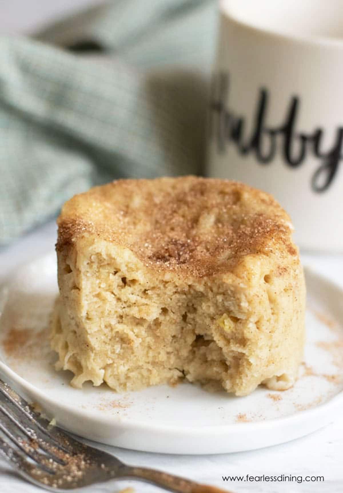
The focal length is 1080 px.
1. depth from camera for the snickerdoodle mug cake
Somewhere near 34.3 cm.
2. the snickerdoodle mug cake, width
Roughly 8.0 cm.
